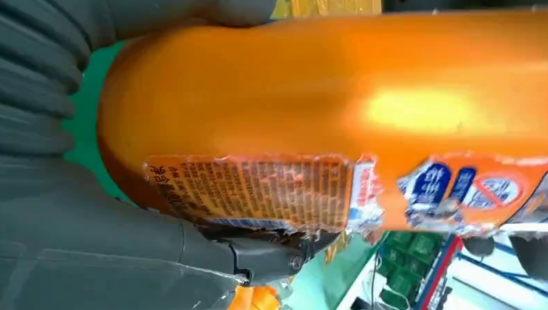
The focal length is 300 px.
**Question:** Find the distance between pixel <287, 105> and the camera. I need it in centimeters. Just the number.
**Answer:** 8.8

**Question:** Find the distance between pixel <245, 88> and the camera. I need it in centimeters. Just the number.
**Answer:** 9.0

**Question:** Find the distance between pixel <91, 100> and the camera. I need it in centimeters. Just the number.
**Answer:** 21.7

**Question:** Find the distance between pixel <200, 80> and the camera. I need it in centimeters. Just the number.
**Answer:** 9.3

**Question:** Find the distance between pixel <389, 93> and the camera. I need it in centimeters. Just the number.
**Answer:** 8.2

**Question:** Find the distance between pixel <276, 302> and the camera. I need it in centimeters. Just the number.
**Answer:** 39.8

